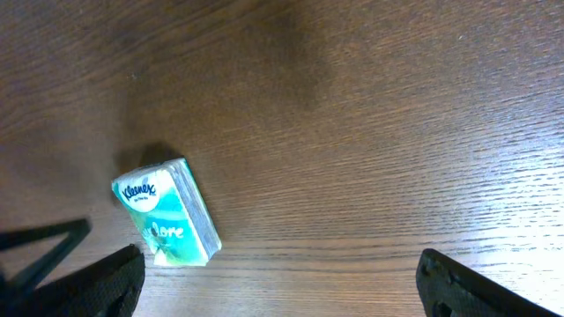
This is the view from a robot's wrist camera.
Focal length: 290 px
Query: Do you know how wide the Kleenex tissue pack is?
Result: roughly 4.9 centimetres
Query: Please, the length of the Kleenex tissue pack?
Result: I make the Kleenex tissue pack about 7.3 centimetres.
